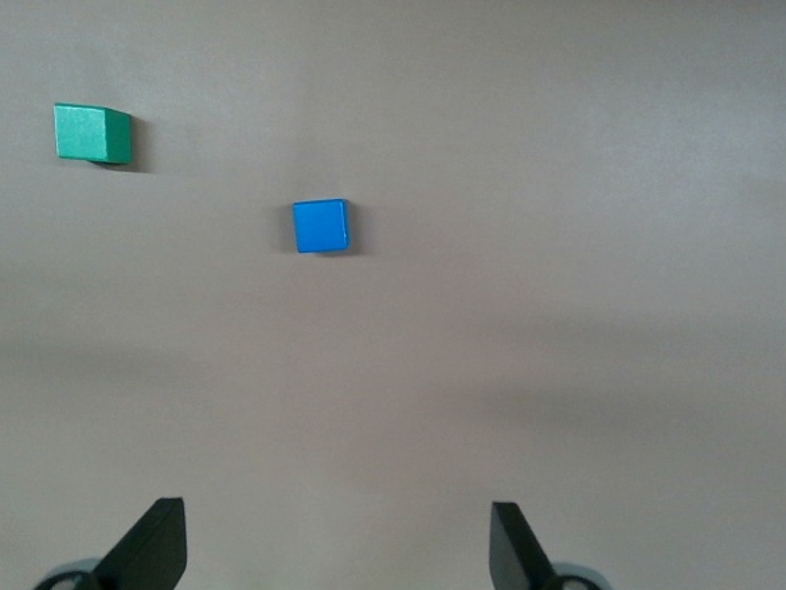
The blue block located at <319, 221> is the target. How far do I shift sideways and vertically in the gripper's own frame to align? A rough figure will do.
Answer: Left by 4 cm, up by 12 cm.
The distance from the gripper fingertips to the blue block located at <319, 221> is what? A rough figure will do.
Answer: 38 cm.
